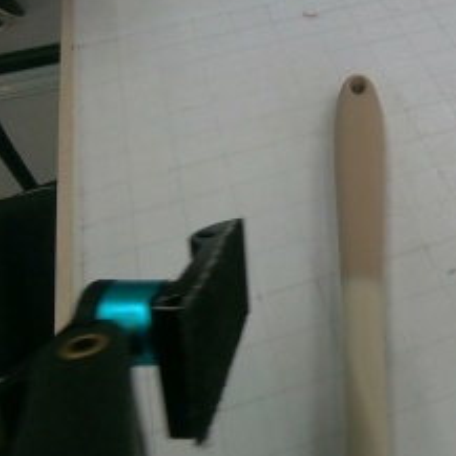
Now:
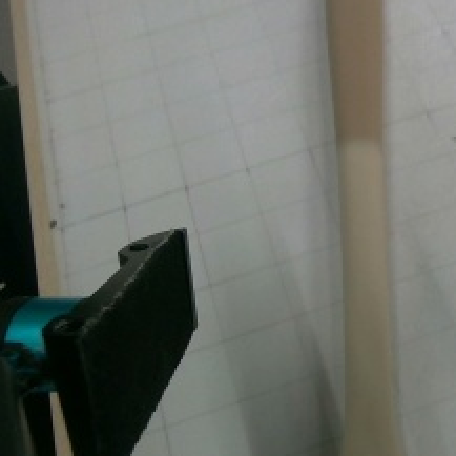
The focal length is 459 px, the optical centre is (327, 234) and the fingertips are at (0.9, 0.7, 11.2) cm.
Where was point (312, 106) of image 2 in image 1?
[319, 238]
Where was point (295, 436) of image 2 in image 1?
out of view
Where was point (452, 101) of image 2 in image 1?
[448, 237]
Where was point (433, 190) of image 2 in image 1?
[431, 322]
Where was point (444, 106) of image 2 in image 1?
[440, 241]
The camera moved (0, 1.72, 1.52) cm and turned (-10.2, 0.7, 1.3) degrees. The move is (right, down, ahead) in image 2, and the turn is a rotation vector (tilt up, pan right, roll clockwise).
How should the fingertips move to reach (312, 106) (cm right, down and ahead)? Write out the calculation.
Same point in image 1: (319, 238)
Lens distortion: small
With the camera's turn undone = (319, 238) rotated by (10.2, -0.7, -1.3) degrees = (312, 156)
Shift in y = 156 - 106 = 50 px
Pixels from centre = 156 - 234 = -78 px
Depth = (focal length * move down - pixels from centre * move ahead) / shift = (459 * 1.72 - (-78) * 1.52) / 50 = (789.48 - (-118.56)) / 50 = 908.04 / 50 = 18.2 cm
Right of the camera = (x - centre x) * depth / focal length = (312 - 327) * 18.2 / 459 = -0.6 cm
Down from the camera = (y - centre y) * depth / focal length = (106 - 234) * 18.2 / 459 = -5.1 cm
From the fingertips = (right, down, depth) - fingertips = (-0.6, -5.1, 18.2) - (0.9, 0.7, 11.2) = (-1.5, -5.8, 7.0) cm
If I closed now, would that point be between the fingertips? no
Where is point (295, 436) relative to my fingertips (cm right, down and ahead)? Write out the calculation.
Same point in image 1: out of view, so can't triangulate
Depth ≈ 13.7 cm
Right of the camera = (x - centre x) * depth / focal length = (295 - 327) * 13.7 / 459 = -1.0 cm
Down from the camera = (y - centre y) * depth / focal length = (436 - 234) * 13.7 / 459 = 6.0 cm
From the fingertips = (right, down, depth) - fingertips = (-1.0, 6.0, 13.7) - (0.9, 0.7, 11.2) = (-1.9, 5.3, 2.5) cm
If I closed now, would that point be between the fingertips? no
